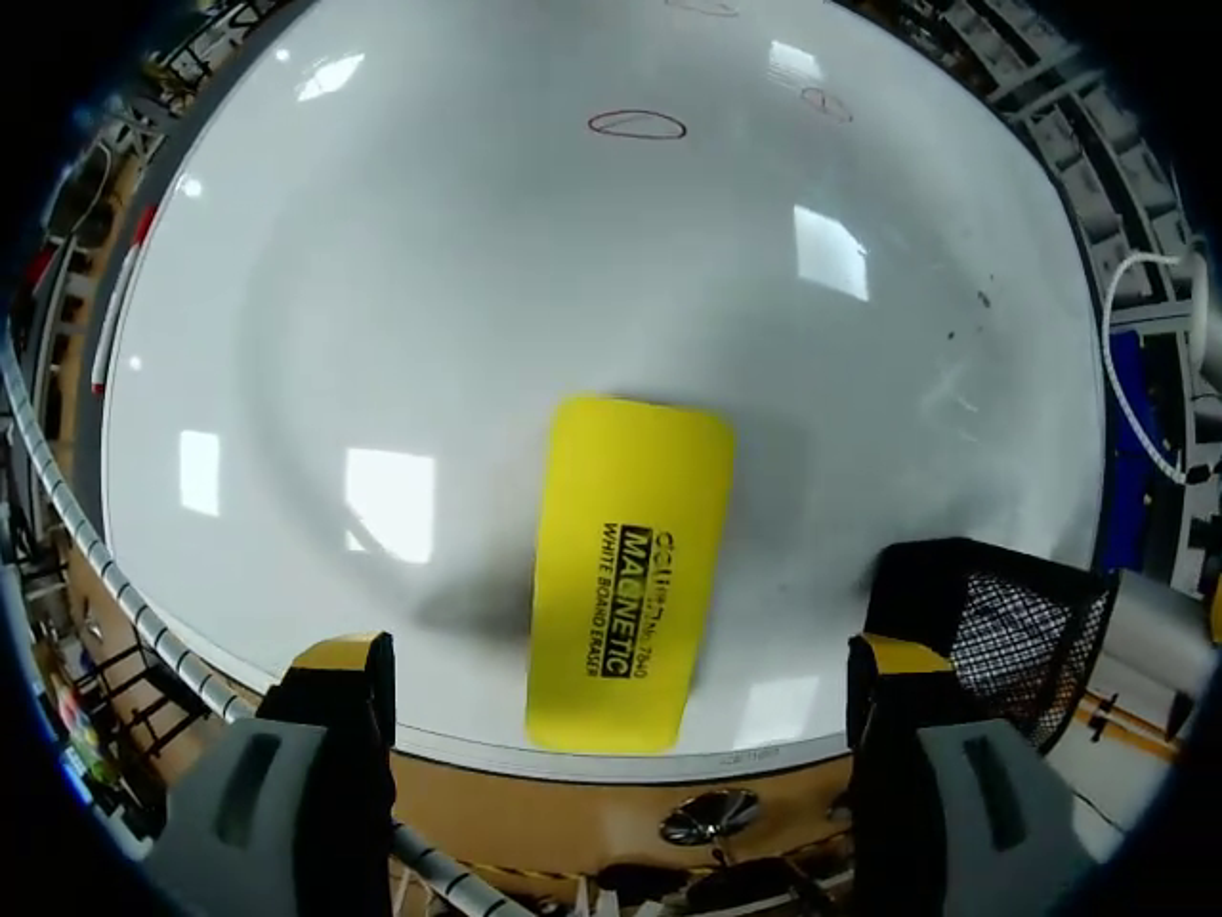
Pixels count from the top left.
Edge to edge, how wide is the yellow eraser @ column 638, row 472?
roughly 48 mm

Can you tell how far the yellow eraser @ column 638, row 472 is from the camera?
roughly 102 mm

